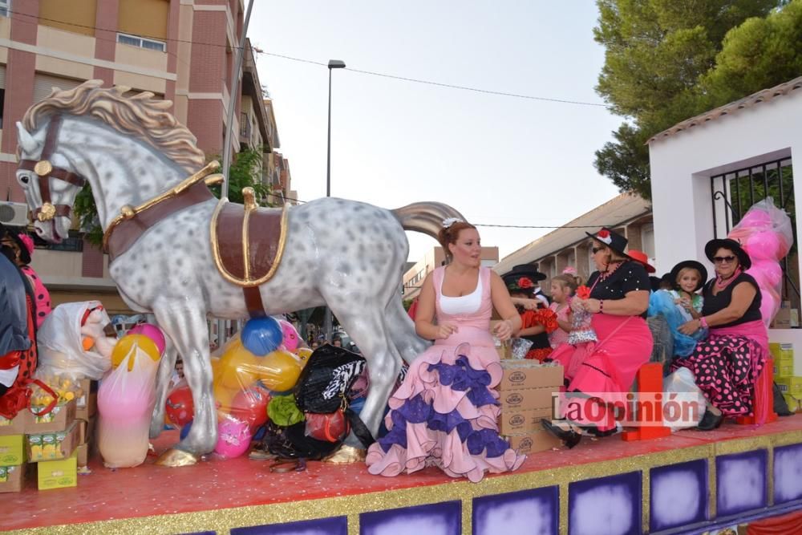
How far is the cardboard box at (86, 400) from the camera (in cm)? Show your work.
Endpoints: (87, 379), (85, 420)
Physical size: about 21.0 cm
Size in the image = sqrt((87 - 85)^2 + (420 - 379)^2) = 41 px
Focal length: about 580 px
Depth = focal length * physical size / size in the image = 580 * 21.0 / 41 = 297.1 cm
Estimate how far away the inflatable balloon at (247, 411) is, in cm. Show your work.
Endpoints: (252, 386), (252, 432)
Physical size: about 25.5 cm
Size in the image = 432 - 386 = 46 px
Depth = focal length * physical size / size in the image = 580 * 25.5 / 46 = 321.5 cm
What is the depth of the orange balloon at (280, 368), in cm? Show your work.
Endpoints: (258, 368), (302, 368)
Physical size: about 25.2 cm
Size in the image = 302 - 258 = 44 px
Depth = focal length * physical size / size in the image = 580 * 25.2 / 44 = 332.2 cm
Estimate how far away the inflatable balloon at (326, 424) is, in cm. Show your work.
Endpoints: (305, 425), (348, 425)
Physical size: about 23.0 cm
Size in the image = 348 - 305 = 43 px
Depth = focal length * physical size / size in the image = 580 * 23.0 / 43 = 310.2 cm
